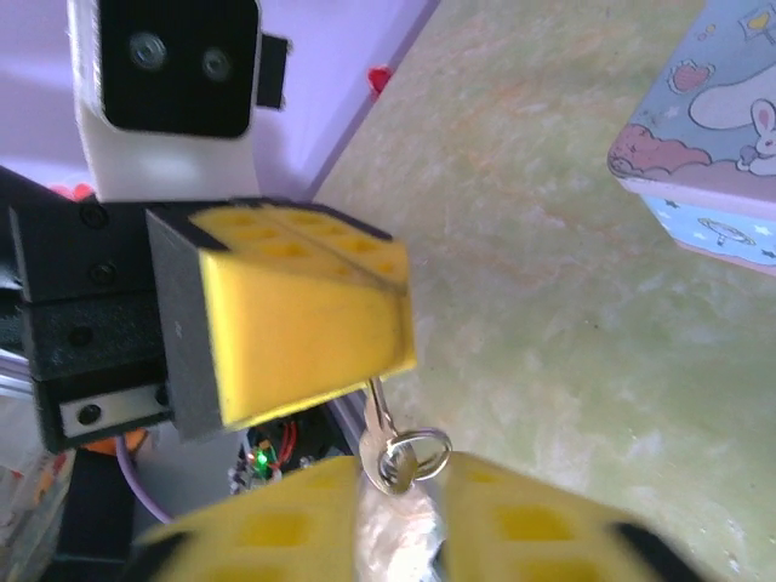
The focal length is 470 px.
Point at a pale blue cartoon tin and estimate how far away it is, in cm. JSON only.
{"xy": [715, 146], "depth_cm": 17.8}
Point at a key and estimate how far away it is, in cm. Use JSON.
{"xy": [382, 418], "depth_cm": 9.9}
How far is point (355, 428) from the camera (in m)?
0.375
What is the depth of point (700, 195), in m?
0.178
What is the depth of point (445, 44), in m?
0.551
